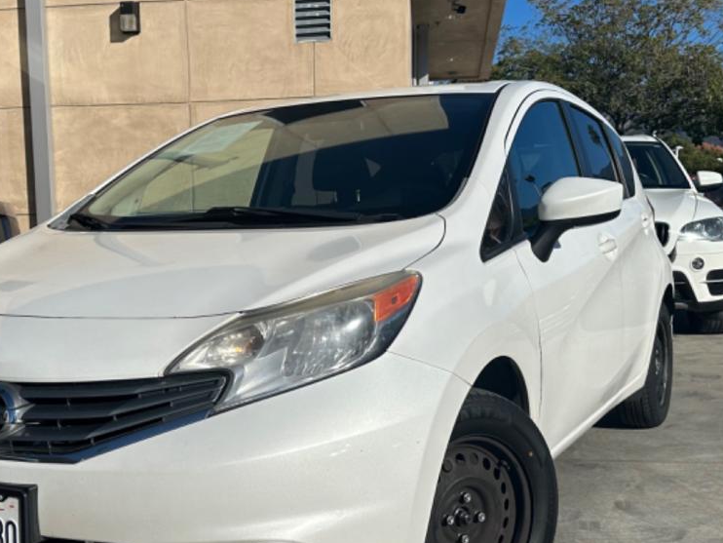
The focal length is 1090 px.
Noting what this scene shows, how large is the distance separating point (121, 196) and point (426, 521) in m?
1.94

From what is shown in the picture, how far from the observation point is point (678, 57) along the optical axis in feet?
103

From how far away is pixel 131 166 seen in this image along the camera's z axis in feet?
14.1

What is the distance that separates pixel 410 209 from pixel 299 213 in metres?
0.38

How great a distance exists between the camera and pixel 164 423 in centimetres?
255

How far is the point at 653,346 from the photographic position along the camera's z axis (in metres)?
5.20

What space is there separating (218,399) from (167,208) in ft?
4.68

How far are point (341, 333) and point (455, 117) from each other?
4.65 ft

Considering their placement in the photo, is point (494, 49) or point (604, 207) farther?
point (494, 49)

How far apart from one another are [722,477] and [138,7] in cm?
949

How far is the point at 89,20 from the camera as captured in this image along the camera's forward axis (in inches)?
492

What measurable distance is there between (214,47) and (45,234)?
9031 mm

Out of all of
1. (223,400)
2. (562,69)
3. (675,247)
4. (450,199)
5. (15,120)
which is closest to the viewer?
(223,400)

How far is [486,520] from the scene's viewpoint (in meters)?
3.09

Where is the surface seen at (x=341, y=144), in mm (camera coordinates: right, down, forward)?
(-76, -465, 4025)

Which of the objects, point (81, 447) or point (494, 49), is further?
point (494, 49)

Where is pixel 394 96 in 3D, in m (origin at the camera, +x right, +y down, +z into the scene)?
(0.12, -0.67, 4.25)

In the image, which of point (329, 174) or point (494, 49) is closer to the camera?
point (329, 174)

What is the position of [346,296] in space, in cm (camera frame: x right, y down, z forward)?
(-4, 6, 275)

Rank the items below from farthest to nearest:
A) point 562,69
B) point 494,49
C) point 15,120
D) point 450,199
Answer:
point 562,69
point 494,49
point 15,120
point 450,199

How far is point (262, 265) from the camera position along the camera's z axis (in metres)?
2.95

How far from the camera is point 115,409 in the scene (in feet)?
8.46

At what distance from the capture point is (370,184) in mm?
3662
